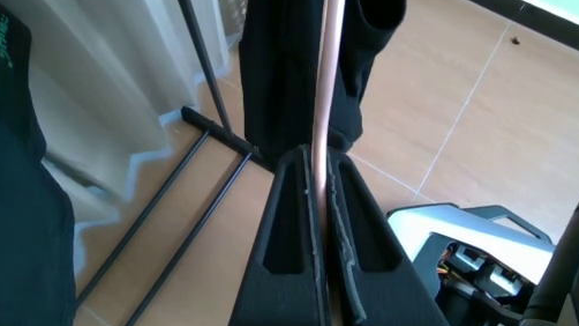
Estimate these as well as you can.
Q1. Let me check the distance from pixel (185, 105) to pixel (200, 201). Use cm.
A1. 33.9 cm

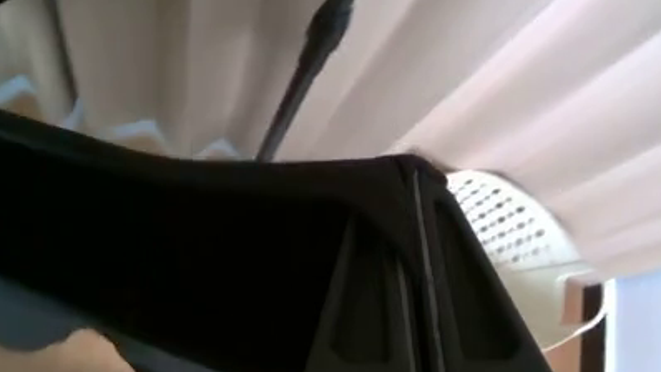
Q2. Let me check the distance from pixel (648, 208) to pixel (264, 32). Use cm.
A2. 82.8 cm

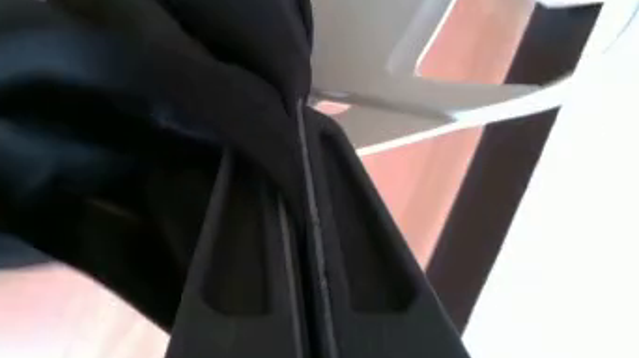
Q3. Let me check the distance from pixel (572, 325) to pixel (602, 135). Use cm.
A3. 19.6 cm

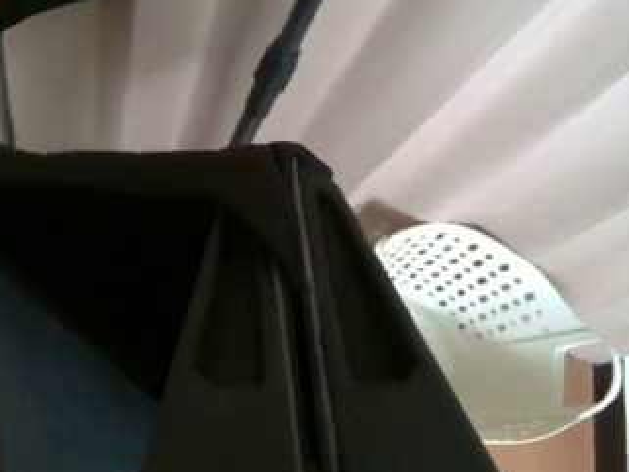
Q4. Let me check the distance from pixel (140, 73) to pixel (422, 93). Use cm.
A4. 39.1 cm

